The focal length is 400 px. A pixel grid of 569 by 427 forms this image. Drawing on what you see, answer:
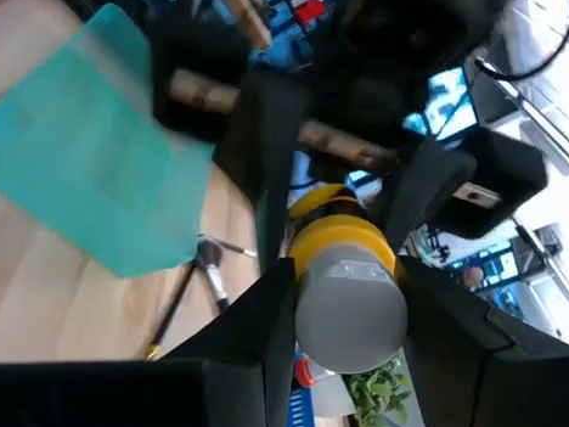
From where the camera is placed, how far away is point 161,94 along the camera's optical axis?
0.614 feet

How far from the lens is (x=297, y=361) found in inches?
17.98

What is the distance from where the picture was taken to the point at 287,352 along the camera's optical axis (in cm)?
8.2

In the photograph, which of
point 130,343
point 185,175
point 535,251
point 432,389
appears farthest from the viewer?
point 535,251

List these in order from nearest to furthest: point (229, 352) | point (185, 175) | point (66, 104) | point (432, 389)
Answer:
point (229, 352), point (432, 389), point (66, 104), point (185, 175)

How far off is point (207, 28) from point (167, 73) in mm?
26

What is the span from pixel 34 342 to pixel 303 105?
25.4cm

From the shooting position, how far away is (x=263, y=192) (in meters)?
0.157

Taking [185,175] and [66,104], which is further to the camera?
[185,175]

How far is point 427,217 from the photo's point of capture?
188mm

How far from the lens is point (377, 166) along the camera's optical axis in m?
0.192

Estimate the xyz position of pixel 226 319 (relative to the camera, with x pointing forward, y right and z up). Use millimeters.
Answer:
(73, -10, -19)

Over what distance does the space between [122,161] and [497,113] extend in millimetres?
4583

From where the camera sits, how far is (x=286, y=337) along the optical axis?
8.0 cm

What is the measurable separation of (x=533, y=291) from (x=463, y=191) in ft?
15.421

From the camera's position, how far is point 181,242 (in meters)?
0.383

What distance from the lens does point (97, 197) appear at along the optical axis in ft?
1.037

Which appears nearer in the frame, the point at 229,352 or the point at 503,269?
the point at 229,352

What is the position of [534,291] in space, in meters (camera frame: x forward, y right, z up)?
(4.035, 2.673, -0.834)

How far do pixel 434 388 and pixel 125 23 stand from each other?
0.503m

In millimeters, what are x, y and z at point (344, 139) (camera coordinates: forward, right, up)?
(190, 29, 36)

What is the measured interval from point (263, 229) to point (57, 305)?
23.7cm

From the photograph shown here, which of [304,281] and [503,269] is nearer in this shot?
[304,281]
